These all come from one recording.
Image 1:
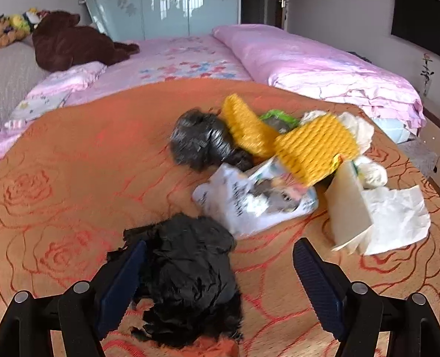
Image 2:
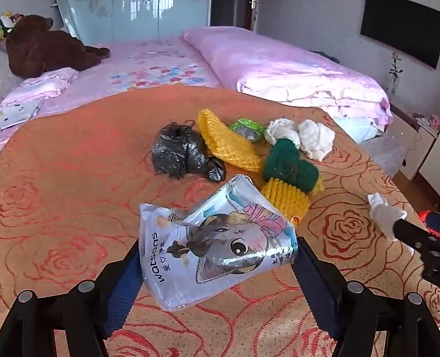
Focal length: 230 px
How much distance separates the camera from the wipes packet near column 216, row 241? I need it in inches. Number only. 4
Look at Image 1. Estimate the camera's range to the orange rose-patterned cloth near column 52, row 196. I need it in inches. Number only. 7
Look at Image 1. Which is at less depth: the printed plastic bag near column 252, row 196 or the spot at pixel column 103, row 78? printed plastic bag near column 252, row 196
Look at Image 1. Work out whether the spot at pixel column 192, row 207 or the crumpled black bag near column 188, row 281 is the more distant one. spot at pixel column 192, row 207
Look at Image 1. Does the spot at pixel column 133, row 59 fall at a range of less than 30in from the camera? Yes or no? No.
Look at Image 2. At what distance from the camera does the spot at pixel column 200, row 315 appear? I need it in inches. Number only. 5
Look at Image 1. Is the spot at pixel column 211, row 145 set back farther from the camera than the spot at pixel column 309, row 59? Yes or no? No.
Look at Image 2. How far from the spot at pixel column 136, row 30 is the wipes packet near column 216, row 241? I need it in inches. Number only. 146
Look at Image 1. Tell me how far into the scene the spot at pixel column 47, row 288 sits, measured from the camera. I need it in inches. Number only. 5
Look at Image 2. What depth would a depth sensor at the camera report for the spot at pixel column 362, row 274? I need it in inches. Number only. 6
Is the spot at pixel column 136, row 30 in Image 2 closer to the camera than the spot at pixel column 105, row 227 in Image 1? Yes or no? No.
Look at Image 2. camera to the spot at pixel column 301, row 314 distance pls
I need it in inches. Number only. 5
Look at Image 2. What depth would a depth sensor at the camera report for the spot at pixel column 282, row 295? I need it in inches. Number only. 6
